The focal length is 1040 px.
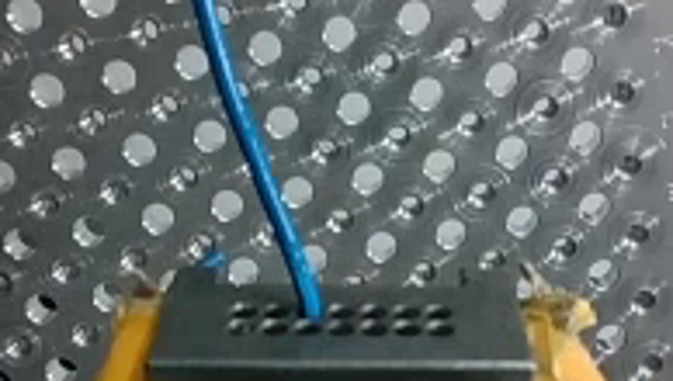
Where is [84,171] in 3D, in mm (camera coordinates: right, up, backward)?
(-69, 5, -287)

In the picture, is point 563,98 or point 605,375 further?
point 605,375

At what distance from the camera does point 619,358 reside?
298 mm

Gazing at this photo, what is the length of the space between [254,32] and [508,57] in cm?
6.7

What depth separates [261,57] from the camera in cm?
27.8

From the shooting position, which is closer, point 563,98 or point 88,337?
point 563,98

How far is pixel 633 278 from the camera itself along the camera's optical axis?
11.49 inches

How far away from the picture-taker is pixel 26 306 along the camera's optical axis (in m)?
0.30

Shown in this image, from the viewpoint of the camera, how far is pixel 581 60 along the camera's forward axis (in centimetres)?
27.7

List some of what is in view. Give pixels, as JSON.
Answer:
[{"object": "thin blue cable", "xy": [237, 105]}, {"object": "dark grey rectangular connector", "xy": [338, 344]}]

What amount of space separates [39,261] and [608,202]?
0.16 metres

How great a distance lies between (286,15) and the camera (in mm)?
276

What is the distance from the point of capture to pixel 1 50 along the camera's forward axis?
28.0 centimetres

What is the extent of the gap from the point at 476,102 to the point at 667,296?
3.10 inches

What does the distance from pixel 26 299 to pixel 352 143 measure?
10.4 cm

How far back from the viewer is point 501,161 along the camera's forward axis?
0.28 meters

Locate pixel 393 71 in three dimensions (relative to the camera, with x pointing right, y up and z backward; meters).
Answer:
(0.015, 0.032, -0.279)
